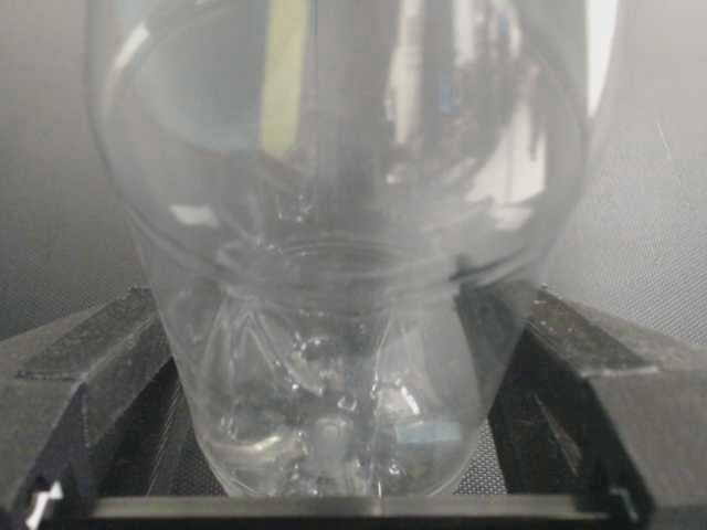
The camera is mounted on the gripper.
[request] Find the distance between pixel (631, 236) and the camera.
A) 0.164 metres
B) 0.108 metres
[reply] A
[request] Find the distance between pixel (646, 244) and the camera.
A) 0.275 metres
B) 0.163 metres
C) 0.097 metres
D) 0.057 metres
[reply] B
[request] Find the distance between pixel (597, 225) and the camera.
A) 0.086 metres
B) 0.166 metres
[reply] B
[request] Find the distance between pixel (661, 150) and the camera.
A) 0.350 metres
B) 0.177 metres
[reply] B
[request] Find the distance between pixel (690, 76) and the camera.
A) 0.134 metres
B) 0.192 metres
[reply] B
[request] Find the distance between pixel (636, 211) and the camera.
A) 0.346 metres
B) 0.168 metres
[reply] B
